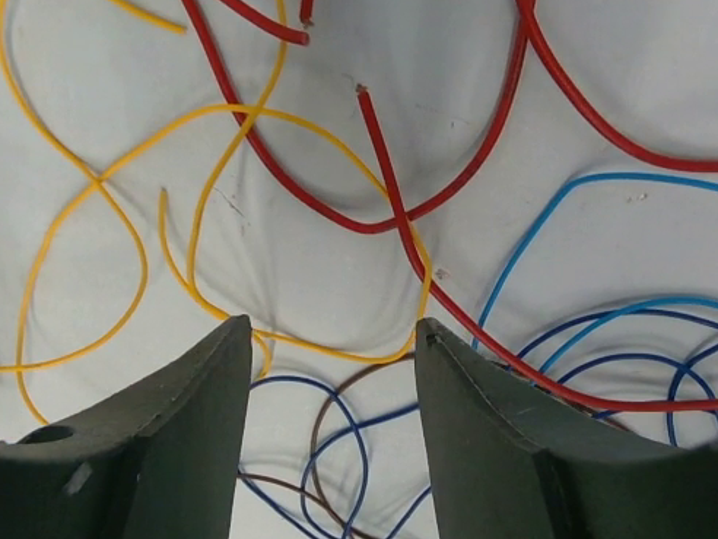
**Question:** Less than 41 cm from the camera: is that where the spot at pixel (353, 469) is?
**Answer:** Yes

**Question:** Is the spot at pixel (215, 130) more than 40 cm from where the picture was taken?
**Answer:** No

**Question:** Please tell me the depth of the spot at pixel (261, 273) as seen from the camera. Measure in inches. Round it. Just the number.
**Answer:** 8

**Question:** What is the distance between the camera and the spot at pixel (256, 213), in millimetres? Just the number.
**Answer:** 182

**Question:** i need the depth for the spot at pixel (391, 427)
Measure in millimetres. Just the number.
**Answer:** 215

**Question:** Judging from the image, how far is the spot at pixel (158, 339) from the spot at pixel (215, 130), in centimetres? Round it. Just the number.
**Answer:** 8

